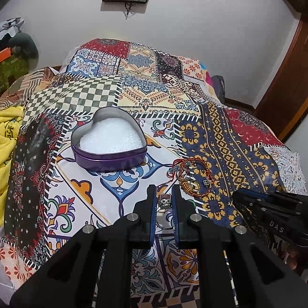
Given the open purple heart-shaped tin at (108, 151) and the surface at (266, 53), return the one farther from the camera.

the surface at (266, 53)

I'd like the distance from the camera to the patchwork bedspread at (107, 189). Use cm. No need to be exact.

About 16 centimeters.

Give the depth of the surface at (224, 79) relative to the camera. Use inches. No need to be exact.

59 inches.

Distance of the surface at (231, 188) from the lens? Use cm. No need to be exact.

Around 21 centimeters.

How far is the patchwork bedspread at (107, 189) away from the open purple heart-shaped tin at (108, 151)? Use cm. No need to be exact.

It's about 5 centimeters.

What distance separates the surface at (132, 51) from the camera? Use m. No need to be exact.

Somewhere near 0.60 meters.

